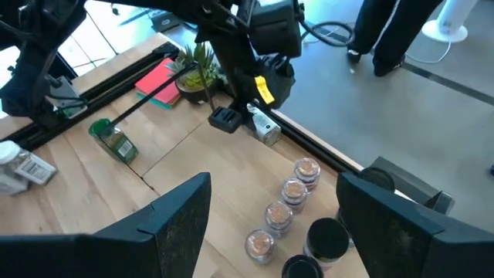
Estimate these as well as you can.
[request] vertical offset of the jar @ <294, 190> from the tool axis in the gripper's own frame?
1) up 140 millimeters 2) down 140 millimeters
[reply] 2
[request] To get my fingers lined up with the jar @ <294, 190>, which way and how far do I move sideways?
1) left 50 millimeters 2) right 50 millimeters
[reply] 2
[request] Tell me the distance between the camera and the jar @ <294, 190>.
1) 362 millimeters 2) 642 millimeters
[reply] 1
